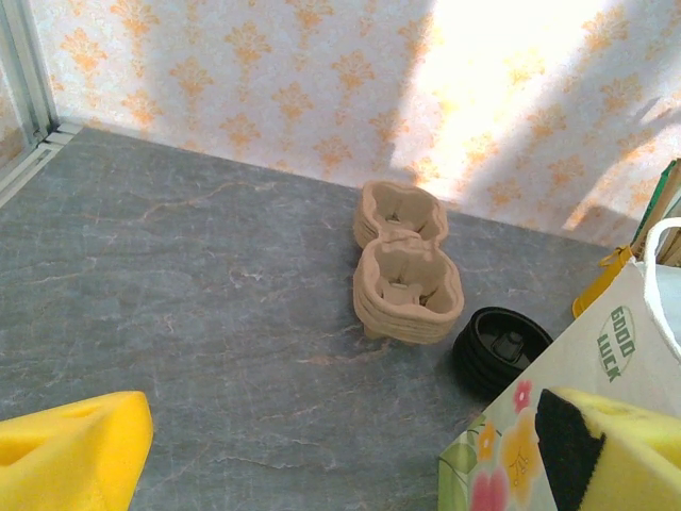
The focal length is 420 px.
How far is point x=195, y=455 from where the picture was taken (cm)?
33.7 centimeters
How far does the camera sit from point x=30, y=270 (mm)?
420 millimeters
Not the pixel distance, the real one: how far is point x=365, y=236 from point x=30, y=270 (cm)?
35.2 centimeters
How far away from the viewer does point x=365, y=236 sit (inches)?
19.1 inches
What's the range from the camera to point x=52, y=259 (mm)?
435 millimeters
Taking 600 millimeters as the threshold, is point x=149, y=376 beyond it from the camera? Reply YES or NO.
NO
